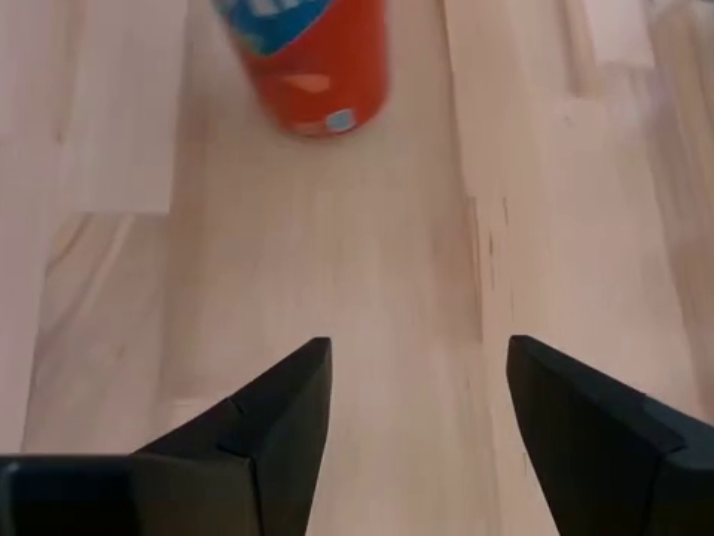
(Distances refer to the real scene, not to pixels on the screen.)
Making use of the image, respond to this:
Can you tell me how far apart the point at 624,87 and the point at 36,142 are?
31.2 centimetres

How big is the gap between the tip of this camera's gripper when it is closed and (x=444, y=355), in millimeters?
112

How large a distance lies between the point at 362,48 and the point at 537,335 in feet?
0.490

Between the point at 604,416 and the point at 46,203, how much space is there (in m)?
0.226

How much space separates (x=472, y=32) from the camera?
27.3 centimetres

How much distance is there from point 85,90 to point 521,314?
9.05 inches

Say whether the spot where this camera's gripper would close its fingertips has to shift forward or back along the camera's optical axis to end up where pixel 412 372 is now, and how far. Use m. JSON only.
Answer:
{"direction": "forward", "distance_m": 0.103}

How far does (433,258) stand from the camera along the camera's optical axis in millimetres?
229

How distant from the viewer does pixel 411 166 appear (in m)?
0.242

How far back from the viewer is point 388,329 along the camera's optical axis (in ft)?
0.707

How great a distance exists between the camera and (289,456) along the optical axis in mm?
73

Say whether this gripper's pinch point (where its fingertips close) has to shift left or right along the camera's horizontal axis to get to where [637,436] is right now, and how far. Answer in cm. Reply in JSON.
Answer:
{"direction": "right", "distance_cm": 2.0}

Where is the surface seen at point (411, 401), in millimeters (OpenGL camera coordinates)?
(24, -58, -208)

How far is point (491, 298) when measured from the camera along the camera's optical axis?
227 millimetres

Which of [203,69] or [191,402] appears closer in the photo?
[191,402]

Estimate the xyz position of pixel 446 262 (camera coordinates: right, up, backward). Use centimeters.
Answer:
(4.3, 0.2, -22.9)

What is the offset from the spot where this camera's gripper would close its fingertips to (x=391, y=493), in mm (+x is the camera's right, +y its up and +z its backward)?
(-2, -73, -87)

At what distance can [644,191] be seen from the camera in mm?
259

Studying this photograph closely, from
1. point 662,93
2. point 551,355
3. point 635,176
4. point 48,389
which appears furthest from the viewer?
point 662,93

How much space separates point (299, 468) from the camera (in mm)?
79

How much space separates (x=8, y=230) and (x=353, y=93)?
155 millimetres

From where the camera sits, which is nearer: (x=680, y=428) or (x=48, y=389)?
(x=680, y=428)

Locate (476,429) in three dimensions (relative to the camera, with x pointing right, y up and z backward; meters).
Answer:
(0.053, -0.071, -0.208)

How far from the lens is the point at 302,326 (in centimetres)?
21.1

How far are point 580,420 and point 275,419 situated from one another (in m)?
0.047

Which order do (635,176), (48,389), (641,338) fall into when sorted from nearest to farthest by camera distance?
(48,389) → (641,338) → (635,176)

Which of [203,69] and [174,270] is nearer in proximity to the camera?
[174,270]
